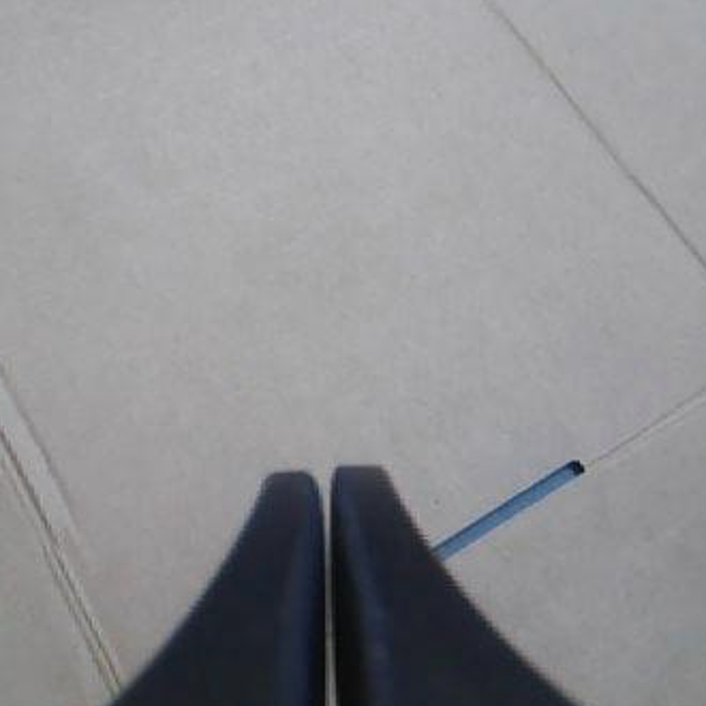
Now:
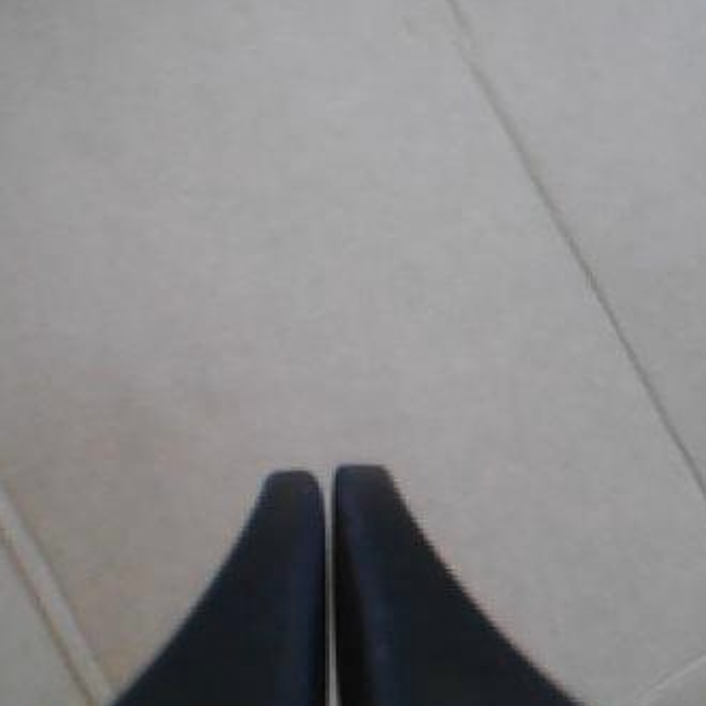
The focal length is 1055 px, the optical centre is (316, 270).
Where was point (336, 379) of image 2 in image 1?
[281, 144]
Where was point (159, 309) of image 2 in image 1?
[108, 93]
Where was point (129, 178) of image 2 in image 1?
out of view
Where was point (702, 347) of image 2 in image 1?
[653, 94]
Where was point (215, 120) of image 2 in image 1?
out of view
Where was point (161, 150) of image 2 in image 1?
out of view
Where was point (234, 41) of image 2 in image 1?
out of view
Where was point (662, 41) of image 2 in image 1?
out of view
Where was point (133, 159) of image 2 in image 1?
out of view
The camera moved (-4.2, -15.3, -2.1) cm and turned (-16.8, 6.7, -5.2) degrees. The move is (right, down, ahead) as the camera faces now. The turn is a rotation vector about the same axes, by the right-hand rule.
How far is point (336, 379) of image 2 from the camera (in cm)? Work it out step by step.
Same point in image 1: (281, 144)
Lens distortion: small
With the camera's turn undone = (281, 144) rotated by (16.8, -6.7, 5.2) degrees = (175, -203)
Parallax in y = -203 − 379 = -582 px
Pixels from centre = -203 − 270 = -473 px
Depth = (focal length × move down − pixels from centre × move ahead) ÷ parallax = (1055 × (-15.3) − (-473) × (-2.1)) ÷ (-582) = (-16141.5 − 993.3) ÷ (-582) = -17134.8 ÷ (-582) = 29.4 cm
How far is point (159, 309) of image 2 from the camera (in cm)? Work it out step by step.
Same point in image 1: (108, 93)
Lens distortion: small
With the camera's turn undone = (108, 93) rotated by (16.8, -6.7, 5.2) degrees = (-19, -292)
Parallax in y = -292 − 309 = -601 px
Pixels from centre = -292 − 270 = -562 px
Depth = (focal length × move down − pixels from centre × move ahead) ÷ parallax = (1055 × (-15.3) − (-562) × (-2.1)) ÷ (-601) = (-16141.5 − 1180.2) ÷ (-601) = -17321.7 ÷ (-601) = 28.8 cm
